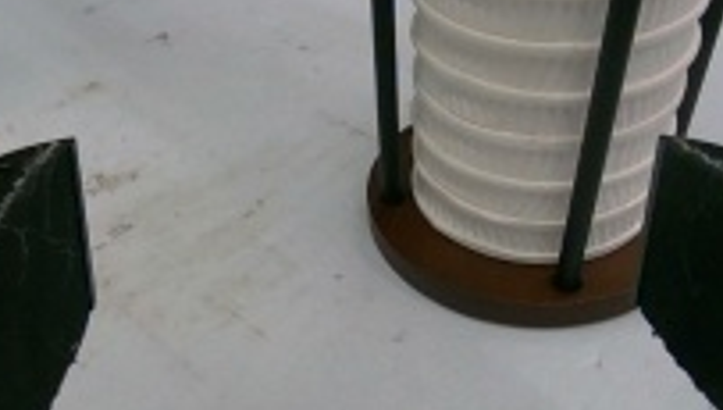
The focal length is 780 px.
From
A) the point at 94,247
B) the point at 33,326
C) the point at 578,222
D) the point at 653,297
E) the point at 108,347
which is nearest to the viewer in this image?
the point at 33,326

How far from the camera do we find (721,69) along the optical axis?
33.2 cm

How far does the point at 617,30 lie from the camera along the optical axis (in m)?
0.171

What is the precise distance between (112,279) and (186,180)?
2.18 inches

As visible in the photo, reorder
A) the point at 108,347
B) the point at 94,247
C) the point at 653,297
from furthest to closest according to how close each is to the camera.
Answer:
the point at 94,247 > the point at 108,347 > the point at 653,297

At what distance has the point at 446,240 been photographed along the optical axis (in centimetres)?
24.2

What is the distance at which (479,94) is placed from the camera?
20.5 centimetres

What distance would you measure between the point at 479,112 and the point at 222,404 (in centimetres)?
10.6

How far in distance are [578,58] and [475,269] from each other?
0.072 m

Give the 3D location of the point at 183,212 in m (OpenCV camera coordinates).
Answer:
(-0.065, 0.003, 0.277)

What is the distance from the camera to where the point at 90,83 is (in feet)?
1.152

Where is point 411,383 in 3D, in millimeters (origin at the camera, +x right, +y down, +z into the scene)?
(13, 50, 216)

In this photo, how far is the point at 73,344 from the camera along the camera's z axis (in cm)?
10.4

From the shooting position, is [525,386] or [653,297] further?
[525,386]

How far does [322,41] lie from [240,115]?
6.9 cm

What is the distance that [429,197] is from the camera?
0.800 ft

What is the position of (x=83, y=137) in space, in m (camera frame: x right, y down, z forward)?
(-0.117, -0.028, 0.317)

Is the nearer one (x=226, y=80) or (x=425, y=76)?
(x=425, y=76)

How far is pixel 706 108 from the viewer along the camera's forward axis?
311mm

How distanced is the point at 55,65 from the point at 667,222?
32.9 centimetres

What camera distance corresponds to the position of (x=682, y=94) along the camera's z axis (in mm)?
222

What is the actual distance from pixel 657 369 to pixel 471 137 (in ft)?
0.266

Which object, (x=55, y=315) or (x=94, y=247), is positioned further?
(x=94, y=247)
